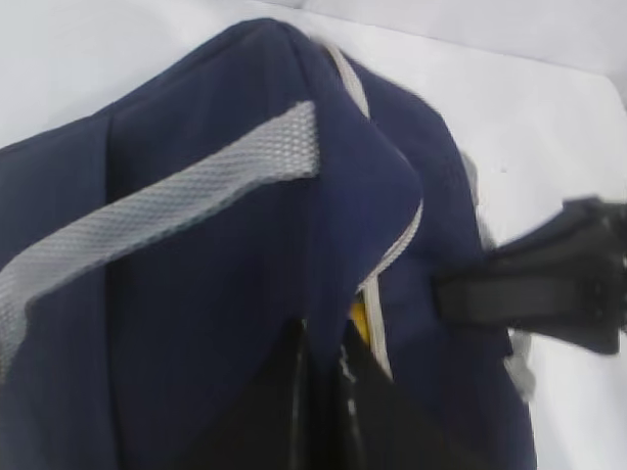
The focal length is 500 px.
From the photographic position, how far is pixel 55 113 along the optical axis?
1.103 feet

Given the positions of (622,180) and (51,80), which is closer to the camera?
(51,80)

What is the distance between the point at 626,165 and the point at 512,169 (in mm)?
274

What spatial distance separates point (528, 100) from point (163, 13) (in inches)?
19.04

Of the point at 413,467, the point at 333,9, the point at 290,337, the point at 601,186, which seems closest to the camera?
the point at 413,467

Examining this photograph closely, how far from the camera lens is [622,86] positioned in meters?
0.868

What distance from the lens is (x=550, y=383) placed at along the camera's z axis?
50.3cm

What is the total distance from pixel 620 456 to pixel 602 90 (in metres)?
0.551

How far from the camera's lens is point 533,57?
0.704 m

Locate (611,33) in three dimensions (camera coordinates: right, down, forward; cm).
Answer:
(40.4, -27.5, 68.5)

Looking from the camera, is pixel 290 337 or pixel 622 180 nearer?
pixel 290 337

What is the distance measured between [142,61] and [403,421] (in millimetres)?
376

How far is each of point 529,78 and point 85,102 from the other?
581mm

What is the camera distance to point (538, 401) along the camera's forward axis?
1.594 ft

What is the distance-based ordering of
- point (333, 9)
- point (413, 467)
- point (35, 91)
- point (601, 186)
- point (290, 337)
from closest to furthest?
point (413, 467) < point (290, 337) < point (35, 91) < point (333, 9) < point (601, 186)

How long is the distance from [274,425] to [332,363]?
24 mm

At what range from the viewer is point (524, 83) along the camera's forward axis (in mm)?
678

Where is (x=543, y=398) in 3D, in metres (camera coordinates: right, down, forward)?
(0.219, 0.156, 0.490)

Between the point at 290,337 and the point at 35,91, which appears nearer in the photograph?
the point at 290,337

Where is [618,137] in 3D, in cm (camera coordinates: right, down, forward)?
(46.2, -14.8, 76.9)

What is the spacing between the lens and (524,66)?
0.692 metres

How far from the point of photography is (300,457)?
0.067 m

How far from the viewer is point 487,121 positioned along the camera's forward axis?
1.985 feet
